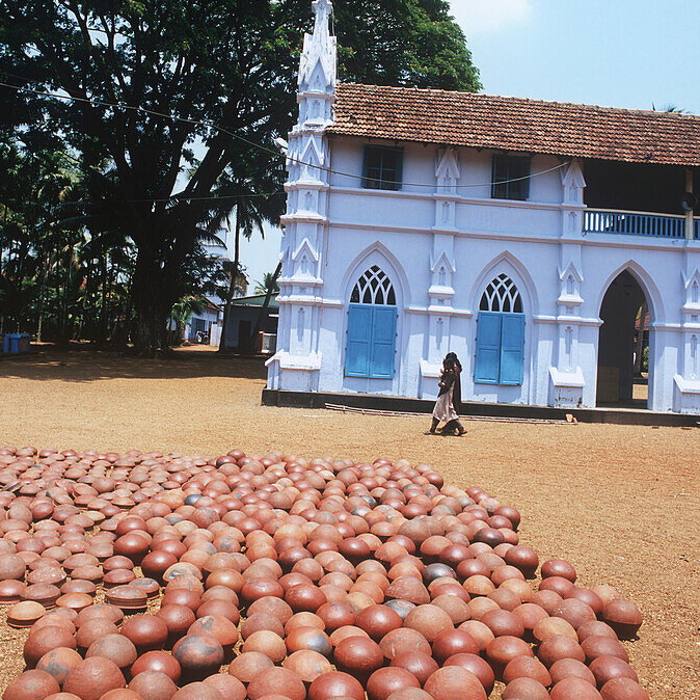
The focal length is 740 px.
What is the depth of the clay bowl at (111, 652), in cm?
385.2
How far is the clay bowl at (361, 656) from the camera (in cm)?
405.5
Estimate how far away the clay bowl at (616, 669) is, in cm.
404.3
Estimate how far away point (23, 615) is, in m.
4.578
